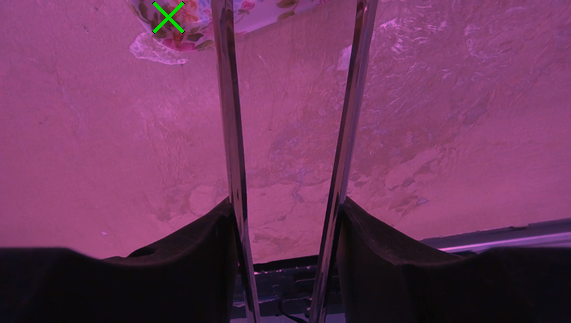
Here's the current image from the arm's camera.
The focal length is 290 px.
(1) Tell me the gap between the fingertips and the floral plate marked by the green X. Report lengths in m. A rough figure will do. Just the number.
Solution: 0.11
